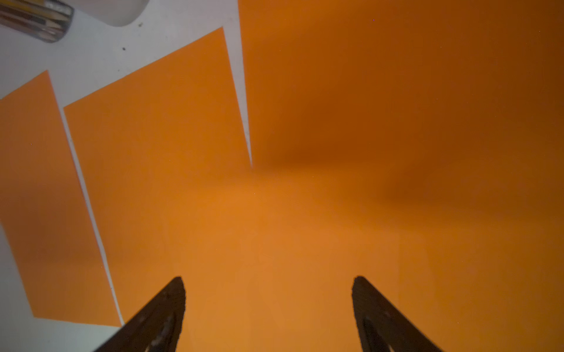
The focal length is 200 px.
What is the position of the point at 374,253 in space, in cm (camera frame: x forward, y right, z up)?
(14.5, 7.5, -5.4)

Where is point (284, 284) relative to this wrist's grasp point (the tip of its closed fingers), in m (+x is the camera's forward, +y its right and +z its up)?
(0.077, 0.010, -0.038)

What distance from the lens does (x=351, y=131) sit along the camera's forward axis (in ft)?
0.455

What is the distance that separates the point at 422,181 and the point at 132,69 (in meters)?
0.261

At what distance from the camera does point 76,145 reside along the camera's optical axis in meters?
0.230

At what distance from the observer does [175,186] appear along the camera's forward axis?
193mm

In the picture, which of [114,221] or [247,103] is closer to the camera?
[247,103]

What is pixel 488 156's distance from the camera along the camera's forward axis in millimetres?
118

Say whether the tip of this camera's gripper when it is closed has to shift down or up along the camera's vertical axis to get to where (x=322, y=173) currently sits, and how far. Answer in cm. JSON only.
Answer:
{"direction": "up", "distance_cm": 5.2}

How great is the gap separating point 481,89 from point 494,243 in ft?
0.287

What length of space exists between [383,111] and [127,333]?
16.3cm

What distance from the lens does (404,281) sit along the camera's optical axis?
142 millimetres

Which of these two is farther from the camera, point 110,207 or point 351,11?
point 110,207

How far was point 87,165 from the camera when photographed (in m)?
0.229

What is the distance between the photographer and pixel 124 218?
22.2 cm

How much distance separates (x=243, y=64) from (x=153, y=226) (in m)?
0.177

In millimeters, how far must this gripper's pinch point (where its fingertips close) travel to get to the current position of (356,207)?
84

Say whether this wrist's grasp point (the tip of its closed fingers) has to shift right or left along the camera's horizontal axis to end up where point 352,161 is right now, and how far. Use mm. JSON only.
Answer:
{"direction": "right", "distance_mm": 57}

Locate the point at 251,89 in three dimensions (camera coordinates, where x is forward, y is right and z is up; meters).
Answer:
(0.157, -0.017, 0.064)

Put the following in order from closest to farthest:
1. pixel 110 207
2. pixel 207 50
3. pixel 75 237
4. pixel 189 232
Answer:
pixel 207 50 < pixel 189 232 < pixel 110 207 < pixel 75 237

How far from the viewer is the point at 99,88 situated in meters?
0.206

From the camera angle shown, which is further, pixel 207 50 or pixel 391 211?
pixel 207 50

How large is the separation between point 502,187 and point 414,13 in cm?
11.1

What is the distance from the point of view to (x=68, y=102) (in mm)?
224

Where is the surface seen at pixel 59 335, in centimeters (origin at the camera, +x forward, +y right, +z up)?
(30.6, -33.2, -23.2)

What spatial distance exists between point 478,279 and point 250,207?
6.42 inches

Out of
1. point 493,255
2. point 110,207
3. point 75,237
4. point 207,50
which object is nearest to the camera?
point 493,255
